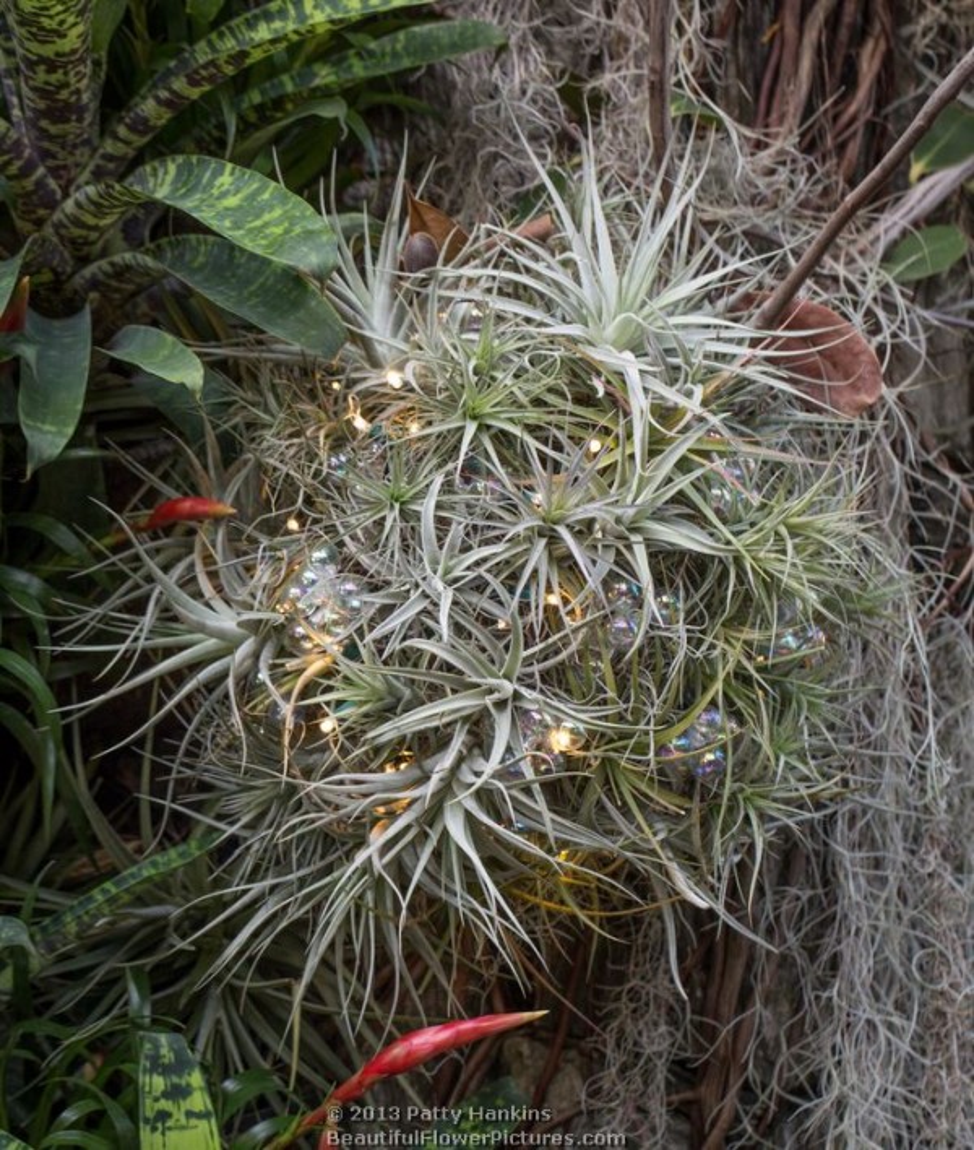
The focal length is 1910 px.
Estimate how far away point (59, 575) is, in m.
1.50
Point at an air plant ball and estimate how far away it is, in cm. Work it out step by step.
Position in the image: (526, 588)
Opposite edges: (357, 959), (689, 185)
Size in pixels = √((689 − 357)² + (959 − 185)²) = 842 px
Real size ≈ 56.6 cm
Depth = focal length × real size ÷ size in pixels = 1910 × 56.6 ÷ 842 = 128.4 cm
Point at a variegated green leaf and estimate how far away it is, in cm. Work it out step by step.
Position in the image: (210, 205)
Opposite edges: (73, 195), (330, 228)
Size in pixels = √((330 − 73)² + (228 − 195)²) = 259 px
Real size ≈ 18.5 cm
Depth = focal length × real size ÷ size in pixels = 1910 × 18.5 ÷ 259 = 136.4 cm
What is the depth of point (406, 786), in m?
1.25
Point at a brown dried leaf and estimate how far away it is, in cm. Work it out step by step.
Position in the image: (825, 356)
Opposite edges: (754, 293), (872, 403)
Size in pixels = √((872 − 754)² + (403 − 293)²) = 161 px
Real size ≈ 12.1 cm
Depth = focal length × real size ÷ size in pixels = 1910 × 12.1 ÷ 161 = 143.5 cm
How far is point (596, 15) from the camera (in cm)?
163.2
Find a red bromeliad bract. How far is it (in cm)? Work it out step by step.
Position in the image: (413, 1056)
Opposite edges: (283, 1144), (546, 1011)
Size in pixels = √((546 − 283)² + (1144 − 1011)²) = 295 px
Real size ≈ 19.2 cm
Depth = focal length × real size ÷ size in pixels = 1910 × 19.2 ÷ 295 = 124.3 cm
